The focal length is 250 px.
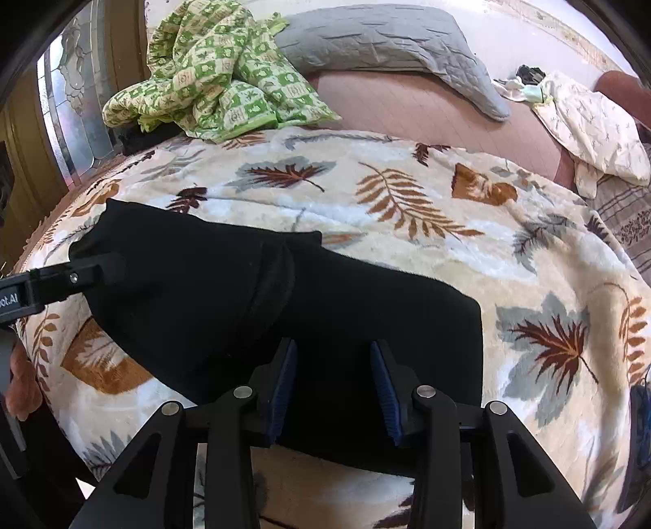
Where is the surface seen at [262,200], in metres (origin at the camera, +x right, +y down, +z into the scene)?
(-0.080, -0.093, 0.271)

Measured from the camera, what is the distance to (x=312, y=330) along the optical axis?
13.0 cm

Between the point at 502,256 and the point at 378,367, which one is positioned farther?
the point at 502,256

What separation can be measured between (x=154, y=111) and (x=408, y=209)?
585mm

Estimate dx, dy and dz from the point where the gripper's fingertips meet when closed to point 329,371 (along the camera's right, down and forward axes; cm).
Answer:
(-0.2, 1.0, -0.8)

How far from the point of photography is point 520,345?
160 mm

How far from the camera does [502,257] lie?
0.760 ft

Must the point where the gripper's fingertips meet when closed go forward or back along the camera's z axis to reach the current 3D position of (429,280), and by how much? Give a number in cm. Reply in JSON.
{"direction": "forward", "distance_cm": 2.0}

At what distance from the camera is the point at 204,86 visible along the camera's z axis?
0.357m

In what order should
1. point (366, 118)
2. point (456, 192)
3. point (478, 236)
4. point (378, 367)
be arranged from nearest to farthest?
point (378, 367)
point (478, 236)
point (456, 192)
point (366, 118)

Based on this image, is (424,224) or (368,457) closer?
(368,457)

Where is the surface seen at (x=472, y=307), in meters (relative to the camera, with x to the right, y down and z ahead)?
(0.092, 0.018, 0.145)

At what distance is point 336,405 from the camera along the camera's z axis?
11.5 centimetres

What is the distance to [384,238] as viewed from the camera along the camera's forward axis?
24.3cm

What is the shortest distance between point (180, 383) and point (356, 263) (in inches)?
5.33

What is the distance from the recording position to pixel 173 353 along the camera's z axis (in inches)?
4.99

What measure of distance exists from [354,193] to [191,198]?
0.217 metres

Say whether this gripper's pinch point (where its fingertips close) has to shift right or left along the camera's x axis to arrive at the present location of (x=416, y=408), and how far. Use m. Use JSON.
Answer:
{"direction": "right", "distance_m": 0.026}

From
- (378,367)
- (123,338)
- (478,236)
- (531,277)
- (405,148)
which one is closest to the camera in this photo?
(378,367)

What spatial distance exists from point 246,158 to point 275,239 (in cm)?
28.8

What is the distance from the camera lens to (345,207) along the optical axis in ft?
0.902

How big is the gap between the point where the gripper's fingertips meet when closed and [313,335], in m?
0.013

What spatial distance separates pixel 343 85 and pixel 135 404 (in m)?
0.659

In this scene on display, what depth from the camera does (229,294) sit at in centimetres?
13.7

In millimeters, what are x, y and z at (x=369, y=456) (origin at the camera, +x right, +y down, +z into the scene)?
(20, 93, 108)

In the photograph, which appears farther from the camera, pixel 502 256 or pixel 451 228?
pixel 451 228

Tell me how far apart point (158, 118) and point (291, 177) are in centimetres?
50.6
